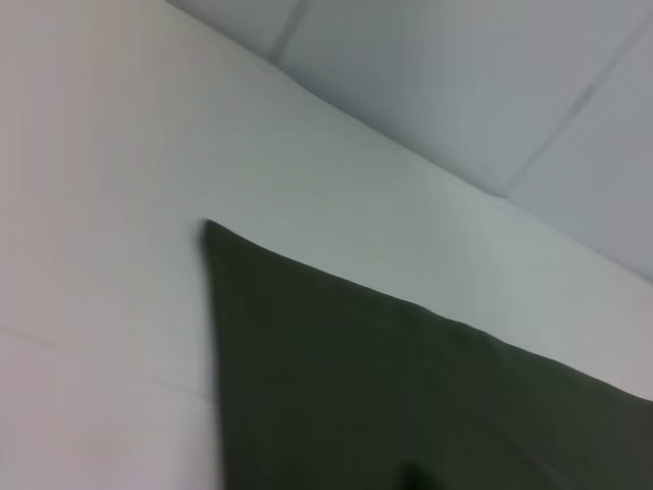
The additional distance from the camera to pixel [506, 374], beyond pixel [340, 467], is 17.4 cm.
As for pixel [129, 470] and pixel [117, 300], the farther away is pixel [117, 300].
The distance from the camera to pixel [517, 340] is 54.8 cm.
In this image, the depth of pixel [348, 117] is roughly 79.3 cm.
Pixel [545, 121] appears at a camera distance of 84.0 cm.
